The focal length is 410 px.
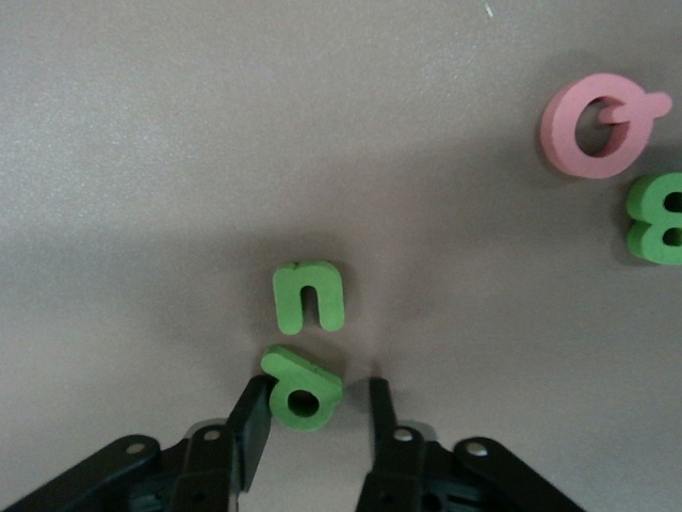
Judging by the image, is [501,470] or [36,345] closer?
[501,470]

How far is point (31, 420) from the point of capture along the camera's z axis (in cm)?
15.4

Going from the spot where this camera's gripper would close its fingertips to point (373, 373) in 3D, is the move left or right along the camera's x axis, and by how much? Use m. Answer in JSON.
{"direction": "right", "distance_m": 0.021}

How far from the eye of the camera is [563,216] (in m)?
0.144

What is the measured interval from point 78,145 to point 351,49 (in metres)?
0.094

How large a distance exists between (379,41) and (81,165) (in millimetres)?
105

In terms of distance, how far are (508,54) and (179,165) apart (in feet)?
0.372

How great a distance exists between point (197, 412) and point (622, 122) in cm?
17.9

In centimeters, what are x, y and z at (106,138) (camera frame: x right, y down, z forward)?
(-7.8, -4.0, 13.4)

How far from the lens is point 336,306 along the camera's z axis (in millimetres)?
142

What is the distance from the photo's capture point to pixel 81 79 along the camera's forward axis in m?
0.130

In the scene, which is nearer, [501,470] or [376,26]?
[501,470]

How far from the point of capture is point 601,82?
0.127m

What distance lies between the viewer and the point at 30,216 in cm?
13.8

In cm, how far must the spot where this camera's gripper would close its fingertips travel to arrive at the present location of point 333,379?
2.5

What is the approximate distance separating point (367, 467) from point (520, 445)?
0.203 feet

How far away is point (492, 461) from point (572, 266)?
0.263 ft

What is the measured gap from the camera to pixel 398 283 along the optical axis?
0.148m

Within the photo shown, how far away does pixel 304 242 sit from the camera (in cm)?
14.3

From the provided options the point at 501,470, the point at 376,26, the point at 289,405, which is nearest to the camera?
the point at 501,470

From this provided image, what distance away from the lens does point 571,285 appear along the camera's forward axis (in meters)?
0.150

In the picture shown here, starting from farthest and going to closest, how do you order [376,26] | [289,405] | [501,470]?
[289,405] > [376,26] > [501,470]

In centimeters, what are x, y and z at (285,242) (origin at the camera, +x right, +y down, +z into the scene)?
(-2.1, -0.6, 14.3)

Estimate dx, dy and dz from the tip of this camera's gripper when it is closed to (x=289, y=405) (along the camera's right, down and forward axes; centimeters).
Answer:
(-1.0, -0.9, -1.4)

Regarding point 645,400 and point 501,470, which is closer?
point 501,470

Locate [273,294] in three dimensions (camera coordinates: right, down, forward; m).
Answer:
(-0.025, 0.012, 0.147)

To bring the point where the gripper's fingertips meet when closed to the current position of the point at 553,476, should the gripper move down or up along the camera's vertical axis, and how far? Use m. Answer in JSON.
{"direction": "down", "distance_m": 0.026}
